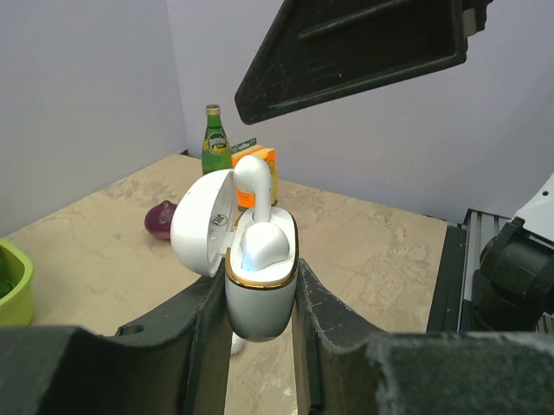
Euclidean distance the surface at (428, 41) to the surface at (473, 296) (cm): 47.5
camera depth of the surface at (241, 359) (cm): 40.1
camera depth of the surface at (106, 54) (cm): 68.3
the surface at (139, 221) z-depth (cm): 64.2
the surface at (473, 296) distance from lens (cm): 48.6
